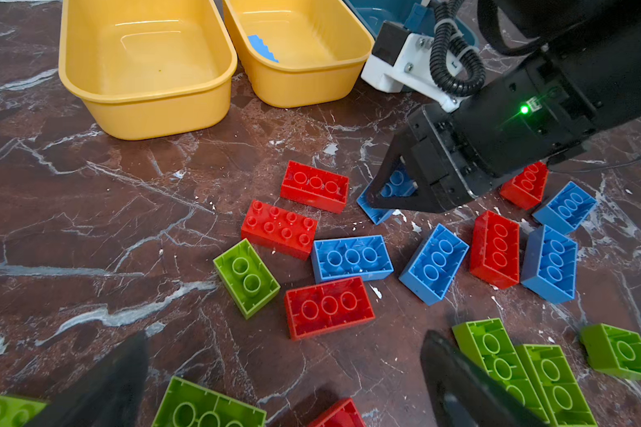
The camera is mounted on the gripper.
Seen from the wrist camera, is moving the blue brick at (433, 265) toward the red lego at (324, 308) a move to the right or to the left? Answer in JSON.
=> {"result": "left"}
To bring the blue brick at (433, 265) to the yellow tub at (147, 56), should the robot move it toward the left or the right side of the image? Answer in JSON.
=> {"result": "left"}
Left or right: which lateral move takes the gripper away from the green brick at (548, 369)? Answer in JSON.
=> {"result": "left"}
